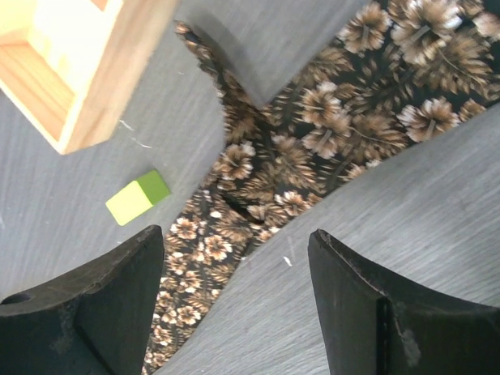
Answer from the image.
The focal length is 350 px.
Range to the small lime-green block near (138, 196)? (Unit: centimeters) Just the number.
27.7
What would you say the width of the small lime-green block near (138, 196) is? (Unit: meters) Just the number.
0.025
